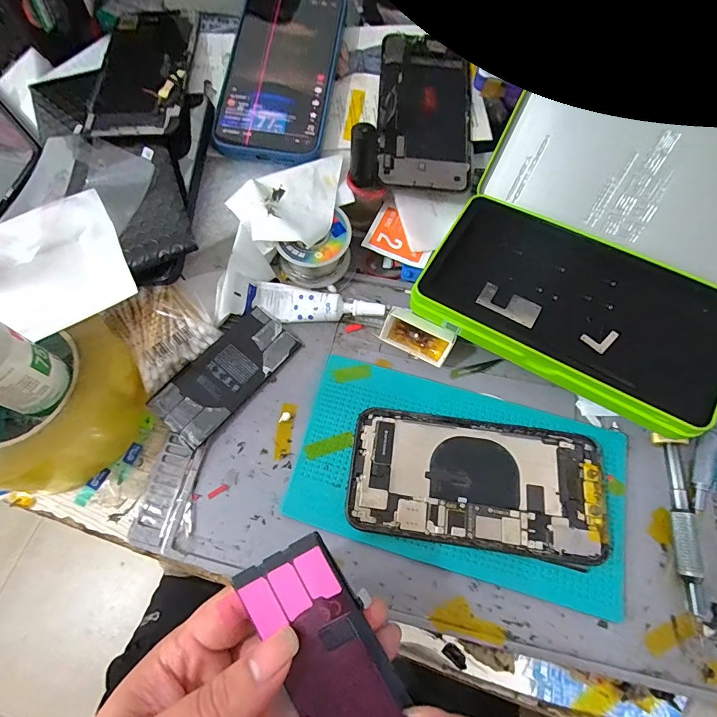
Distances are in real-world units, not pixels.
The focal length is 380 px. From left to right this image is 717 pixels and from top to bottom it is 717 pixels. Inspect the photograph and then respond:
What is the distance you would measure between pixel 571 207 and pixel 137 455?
13.69 inches

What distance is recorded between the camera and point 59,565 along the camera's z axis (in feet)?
2.78

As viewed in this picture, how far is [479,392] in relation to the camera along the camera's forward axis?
0.27m

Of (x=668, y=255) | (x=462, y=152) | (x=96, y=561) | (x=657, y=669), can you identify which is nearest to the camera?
(x=657, y=669)

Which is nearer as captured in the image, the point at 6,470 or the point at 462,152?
the point at 6,470

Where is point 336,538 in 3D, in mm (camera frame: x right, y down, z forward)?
(-14, 108, 222)

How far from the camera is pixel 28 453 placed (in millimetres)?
213

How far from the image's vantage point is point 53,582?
834 millimetres

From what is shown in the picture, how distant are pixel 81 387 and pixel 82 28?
0.34 m

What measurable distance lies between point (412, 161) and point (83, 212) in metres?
0.23

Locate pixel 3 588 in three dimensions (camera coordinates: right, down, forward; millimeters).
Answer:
(-825, 536, 823)

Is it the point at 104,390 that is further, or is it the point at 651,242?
the point at 651,242

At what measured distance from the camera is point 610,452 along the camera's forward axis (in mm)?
244

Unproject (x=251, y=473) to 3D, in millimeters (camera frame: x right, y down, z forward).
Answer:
(-69, 74, 237)

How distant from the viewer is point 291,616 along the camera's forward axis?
0.518 feet

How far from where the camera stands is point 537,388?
26.9 cm

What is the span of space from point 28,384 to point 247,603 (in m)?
0.16

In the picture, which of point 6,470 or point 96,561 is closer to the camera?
point 6,470

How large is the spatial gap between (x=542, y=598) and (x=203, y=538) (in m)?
0.20

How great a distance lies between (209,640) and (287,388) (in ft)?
0.49

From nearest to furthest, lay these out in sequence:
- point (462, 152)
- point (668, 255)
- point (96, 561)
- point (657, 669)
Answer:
point (657, 669)
point (668, 255)
point (462, 152)
point (96, 561)

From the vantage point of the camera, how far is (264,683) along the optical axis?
0.467ft

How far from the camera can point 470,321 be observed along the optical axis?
0.848 feet
